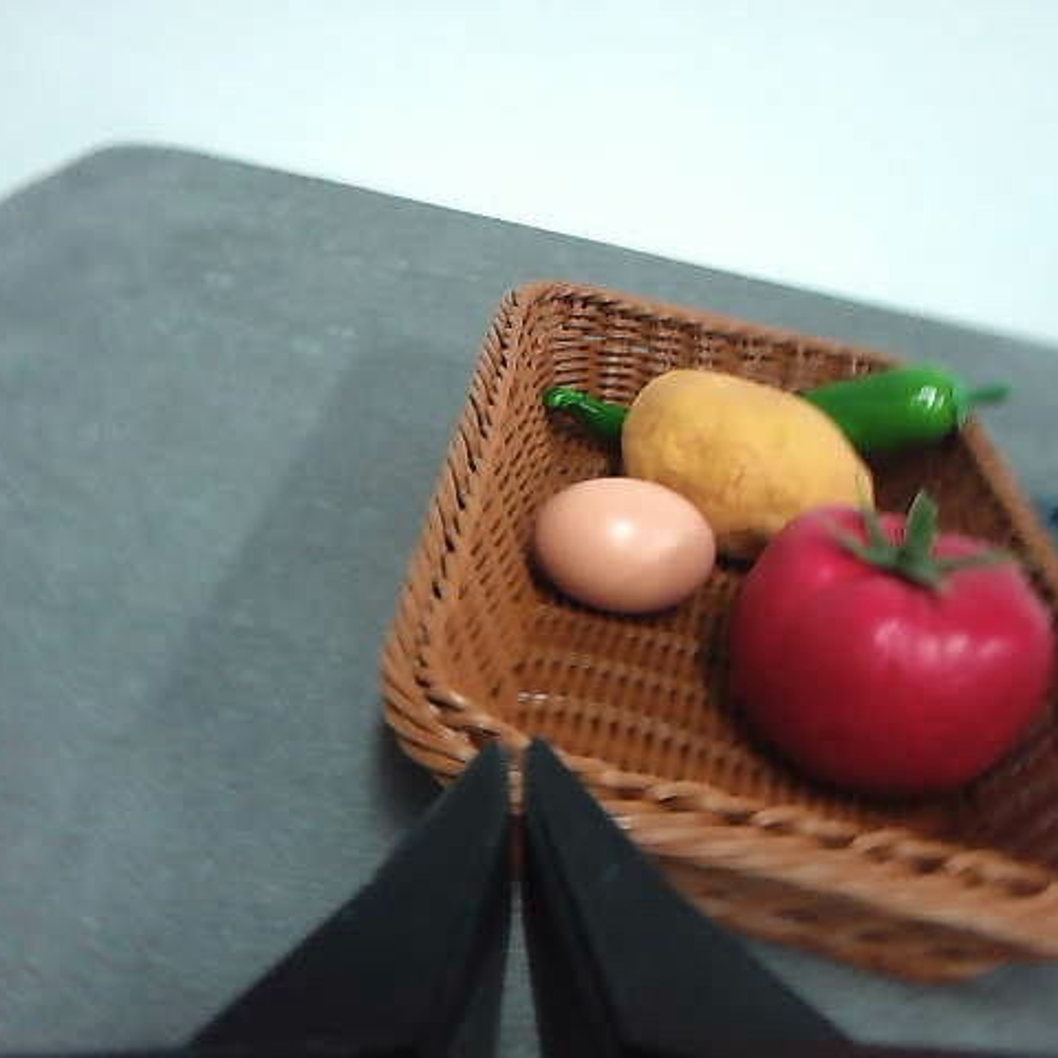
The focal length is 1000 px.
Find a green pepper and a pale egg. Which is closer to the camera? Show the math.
Green pepper: at (893, 406), depth ≈ 38.4 cm
Pale egg: at (624, 547), depth ≈ 30.7 cm
Compare the depths: 30.7 < 38.4
Closer to the camera: pale egg
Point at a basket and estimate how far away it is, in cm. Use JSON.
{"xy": [521, 684], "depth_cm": 29.2}
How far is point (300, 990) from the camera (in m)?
0.073
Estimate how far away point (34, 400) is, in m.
0.379
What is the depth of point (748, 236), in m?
0.703
